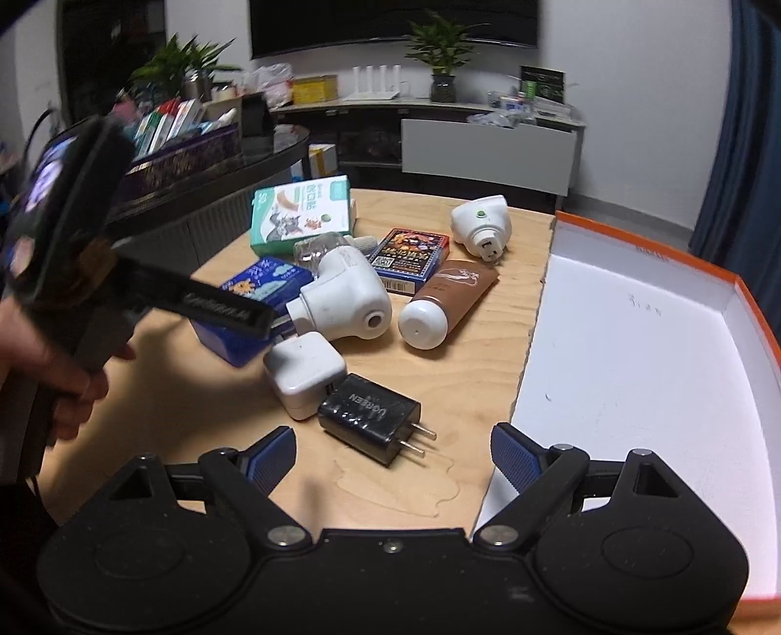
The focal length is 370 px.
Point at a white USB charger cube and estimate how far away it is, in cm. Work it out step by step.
Location: (302, 367)
Opposite edges: (274, 393), (337, 351)
Apparent size = √((337 - 274)² + (393 - 351)²) = 76 px
True size ≈ 4.1 cm
Depth = focal length · true size / apparent size = 370 · 4.1 / 76 = 20.0 cm
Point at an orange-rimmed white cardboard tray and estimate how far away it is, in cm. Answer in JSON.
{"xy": [654, 349], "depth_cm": 23.8}
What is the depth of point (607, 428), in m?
0.19
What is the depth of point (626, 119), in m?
1.15
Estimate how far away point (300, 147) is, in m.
0.60
